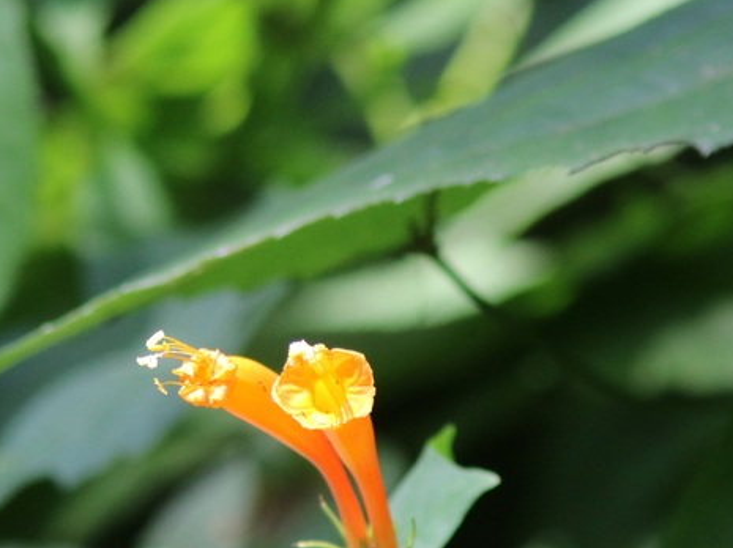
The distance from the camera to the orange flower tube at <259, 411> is 22 cm.
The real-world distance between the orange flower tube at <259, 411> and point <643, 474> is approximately 13 cm.
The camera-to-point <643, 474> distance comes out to 34 cm.
